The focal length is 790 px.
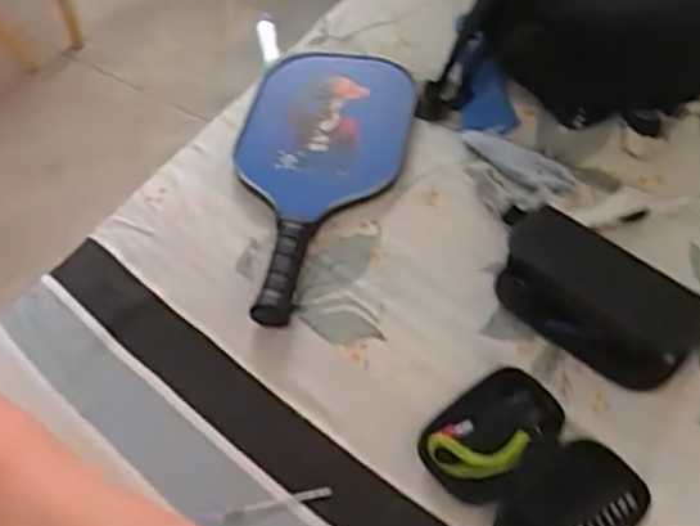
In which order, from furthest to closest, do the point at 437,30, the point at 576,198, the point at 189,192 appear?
the point at 437,30, the point at 189,192, the point at 576,198

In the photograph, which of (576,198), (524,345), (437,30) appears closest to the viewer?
(524,345)

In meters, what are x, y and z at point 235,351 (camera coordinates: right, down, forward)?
(-0.107, 0.084, 0.798)

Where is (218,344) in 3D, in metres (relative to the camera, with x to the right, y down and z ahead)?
(-0.124, 0.077, 0.805)

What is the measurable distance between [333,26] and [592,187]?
435mm

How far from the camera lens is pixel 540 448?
0.689 metres

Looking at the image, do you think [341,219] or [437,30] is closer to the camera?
[341,219]

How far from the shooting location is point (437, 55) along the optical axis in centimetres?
101.1

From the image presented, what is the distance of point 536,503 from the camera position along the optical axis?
0.663 metres

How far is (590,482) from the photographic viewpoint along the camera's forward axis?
2.179 feet

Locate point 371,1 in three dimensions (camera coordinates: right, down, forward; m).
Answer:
(0.032, -0.376, 1.124)

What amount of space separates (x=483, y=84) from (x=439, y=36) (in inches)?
4.11

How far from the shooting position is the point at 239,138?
967 millimetres

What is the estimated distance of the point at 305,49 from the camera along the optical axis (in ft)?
3.526

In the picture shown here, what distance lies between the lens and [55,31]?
2.042 meters

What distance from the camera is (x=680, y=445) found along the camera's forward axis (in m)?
0.684

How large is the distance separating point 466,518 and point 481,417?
3.37 inches

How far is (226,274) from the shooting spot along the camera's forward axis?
0.861 m

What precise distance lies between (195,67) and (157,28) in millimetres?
138

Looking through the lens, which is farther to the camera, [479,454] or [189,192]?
[189,192]

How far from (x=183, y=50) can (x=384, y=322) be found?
1.148 m

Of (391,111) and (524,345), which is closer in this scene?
(524,345)

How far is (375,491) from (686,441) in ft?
0.907
